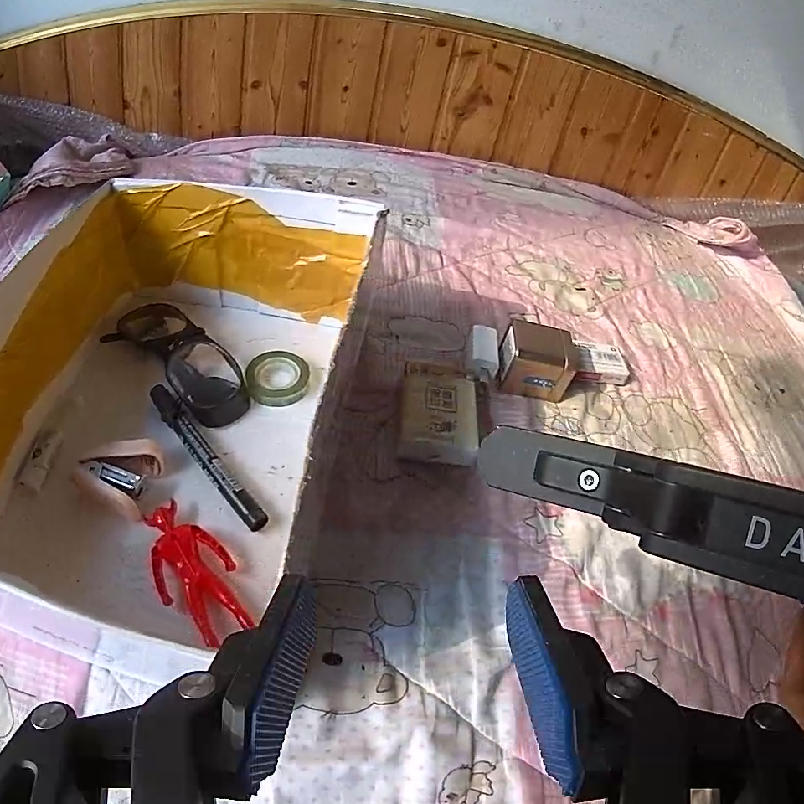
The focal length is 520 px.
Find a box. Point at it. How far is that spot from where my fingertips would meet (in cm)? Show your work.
Where the fingertips would meet: pixel (409, 588), depth ≈ 13.1 cm
Box: pixel (538, 360), depth ≈ 38.4 cm
Ahead = object depth - fingertip depth = 38.4 - 13.1 = 25.3 cm
Right of the fingertips ≈ 9.9 cm
Down from the fingertips ≈ -10.7 cm
Total distance = sqrt(ahead^2 + right^2 + down^2) = sqrt(25.3^2 + 9.9^2 + (-10.7)^2) = 29.2 cm
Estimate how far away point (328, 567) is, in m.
0.30
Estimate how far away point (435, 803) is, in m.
0.23
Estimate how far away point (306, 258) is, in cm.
37.1
